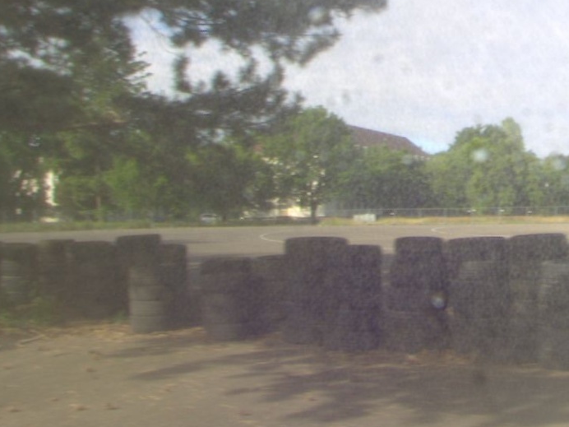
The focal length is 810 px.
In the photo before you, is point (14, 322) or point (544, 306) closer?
point (544, 306)

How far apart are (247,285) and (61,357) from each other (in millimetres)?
2139

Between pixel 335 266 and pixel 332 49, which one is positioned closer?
pixel 335 266

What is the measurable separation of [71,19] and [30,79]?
766 cm

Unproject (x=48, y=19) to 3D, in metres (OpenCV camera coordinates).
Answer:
(-1.66, -1.34, 6.18)

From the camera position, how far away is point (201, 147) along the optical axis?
12.9 m

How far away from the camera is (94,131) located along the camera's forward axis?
12922 mm

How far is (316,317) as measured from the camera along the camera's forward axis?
360 inches

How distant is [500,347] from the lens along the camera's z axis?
731cm

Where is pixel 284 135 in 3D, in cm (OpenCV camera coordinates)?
(2, -115, 1251)

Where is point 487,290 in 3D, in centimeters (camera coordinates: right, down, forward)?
(205, 74, 795)

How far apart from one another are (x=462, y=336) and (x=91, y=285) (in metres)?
5.84

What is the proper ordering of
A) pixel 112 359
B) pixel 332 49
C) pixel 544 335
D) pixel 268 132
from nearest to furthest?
1. pixel 544 335
2. pixel 112 359
3. pixel 332 49
4. pixel 268 132

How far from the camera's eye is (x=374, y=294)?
28.3 feet

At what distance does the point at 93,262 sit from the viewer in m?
12.3

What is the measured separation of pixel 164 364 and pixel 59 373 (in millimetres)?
937

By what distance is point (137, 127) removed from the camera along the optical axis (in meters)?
12.9

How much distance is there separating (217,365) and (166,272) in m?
2.73

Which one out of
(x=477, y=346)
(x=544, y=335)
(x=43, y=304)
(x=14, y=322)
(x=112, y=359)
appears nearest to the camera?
(x=544, y=335)

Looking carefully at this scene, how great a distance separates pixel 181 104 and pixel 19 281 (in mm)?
3702

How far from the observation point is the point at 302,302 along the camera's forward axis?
30.2 feet

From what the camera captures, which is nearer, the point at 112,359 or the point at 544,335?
the point at 544,335

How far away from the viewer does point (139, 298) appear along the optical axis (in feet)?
34.5
